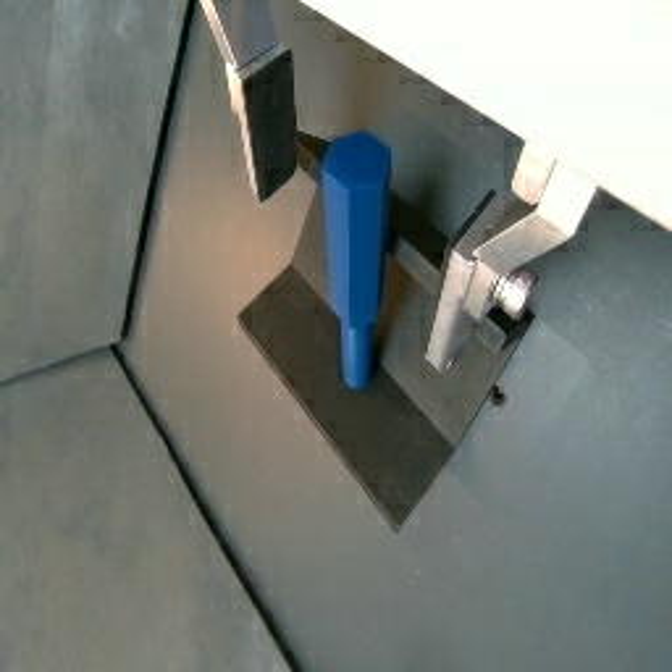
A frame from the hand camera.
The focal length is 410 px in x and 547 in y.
the point at (27,253) vs the point at (284,169) farther: the point at (27,253)
distance camera to the point at (72,69): 11.3 in
nearer to lens (the point at (410,237) / the point at (292,591)): the point at (410,237)
the point at (45,69) z distance from camera: 11.2 in
the point at (216,492) observed depth: 12.6 in
the point at (27,253) to the point at (216,492) dist: 8.5 in
Euclidean the point at (292,591)–the point at (410,237): 8.2 in
